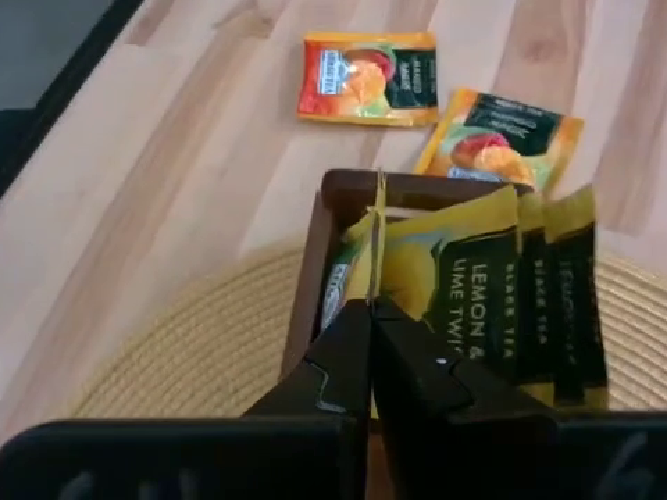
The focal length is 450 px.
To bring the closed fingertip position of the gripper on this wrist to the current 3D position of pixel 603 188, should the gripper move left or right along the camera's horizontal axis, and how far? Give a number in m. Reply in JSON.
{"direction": "right", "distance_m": 0.118}

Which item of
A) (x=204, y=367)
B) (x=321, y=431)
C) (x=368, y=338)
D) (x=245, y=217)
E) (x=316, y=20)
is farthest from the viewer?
(x=316, y=20)

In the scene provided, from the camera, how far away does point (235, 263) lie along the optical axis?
215 millimetres

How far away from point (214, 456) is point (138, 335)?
0.627 feet

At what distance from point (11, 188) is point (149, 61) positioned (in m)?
0.11

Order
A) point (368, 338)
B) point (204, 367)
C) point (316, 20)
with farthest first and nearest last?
point (316, 20), point (204, 367), point (368, 338)

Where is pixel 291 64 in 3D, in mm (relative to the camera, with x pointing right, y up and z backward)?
(-25, 108, -262)

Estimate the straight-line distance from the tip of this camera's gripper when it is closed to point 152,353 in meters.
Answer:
0.13

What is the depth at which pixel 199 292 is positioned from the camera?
0.21m

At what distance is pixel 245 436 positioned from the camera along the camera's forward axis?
0.03 meters

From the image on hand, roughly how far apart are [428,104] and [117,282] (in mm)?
182

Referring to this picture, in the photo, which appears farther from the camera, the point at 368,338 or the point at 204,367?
the point at 204,367

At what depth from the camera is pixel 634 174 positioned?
214 mm

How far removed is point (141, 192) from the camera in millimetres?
237

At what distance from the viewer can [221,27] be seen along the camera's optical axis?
28.0cm

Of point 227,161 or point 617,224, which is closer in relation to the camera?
point 617,224

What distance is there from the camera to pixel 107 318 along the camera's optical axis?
211mm

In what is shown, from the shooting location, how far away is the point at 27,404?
198 millimetres

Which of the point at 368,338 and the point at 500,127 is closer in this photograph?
the point at 368,338

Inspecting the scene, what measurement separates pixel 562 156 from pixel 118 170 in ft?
0.75

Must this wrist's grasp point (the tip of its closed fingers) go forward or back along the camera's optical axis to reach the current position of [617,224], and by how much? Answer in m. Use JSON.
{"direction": "forward", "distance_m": 0.096}

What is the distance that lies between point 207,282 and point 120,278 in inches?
1.77

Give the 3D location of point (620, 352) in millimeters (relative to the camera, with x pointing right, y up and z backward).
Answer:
(117, -42, -183)

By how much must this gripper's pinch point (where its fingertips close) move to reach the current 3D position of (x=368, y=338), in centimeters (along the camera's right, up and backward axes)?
(-0.4, 0.2, 2.4)

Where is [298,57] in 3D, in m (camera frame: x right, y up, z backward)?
(-0.021, 0.113, -0.264)

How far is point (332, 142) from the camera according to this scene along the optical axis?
0.24 meters
